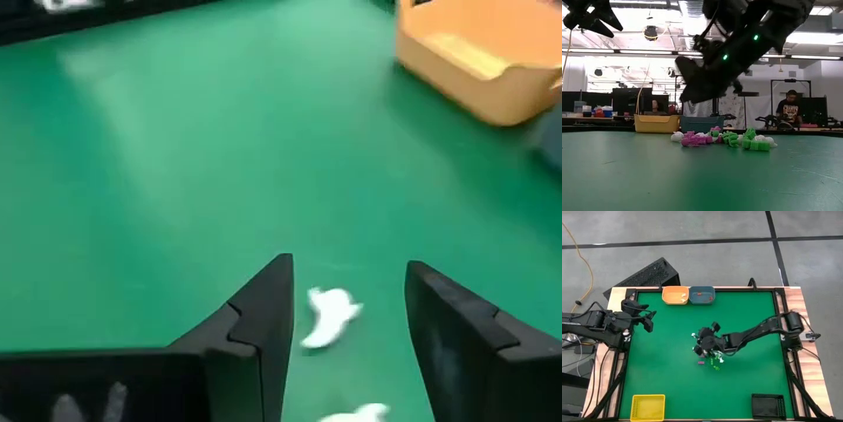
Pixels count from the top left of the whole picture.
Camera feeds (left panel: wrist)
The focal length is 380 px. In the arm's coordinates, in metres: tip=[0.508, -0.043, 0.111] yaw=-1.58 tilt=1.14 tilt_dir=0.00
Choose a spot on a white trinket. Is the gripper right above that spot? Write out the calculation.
White trinket: pixel (330, 319)
Spot straight below the gripper: (342, 386)
Error right in the picture ≈ -0.004 m
Error up in the picture ≈ 0.031 m
Picture right, in the arm's axes = (cos(yaw), sin(yaw)) = (cos(-1.58), sin(-1.58)) = (-0.009, -1.000)
Picture up, in the arm's axes = (-sin(yaw), cos(yaw)) = (1.000, -0.009)
Move = error right × picture right + error up × picture up = -0.004 × (-0.009, -1.000) + 0.031 × (1.000, -0.009) = (0.031, 0.004) m
New position = tip + move = (0.508, -0.043) + (0.031, 0.004) = (0.539, -0.039) m
Length of the move = √(0.031² + 0.004²) = 0.031 m
Lined up (within 0.02 m)? 0.031 ≥ 0.02, so no
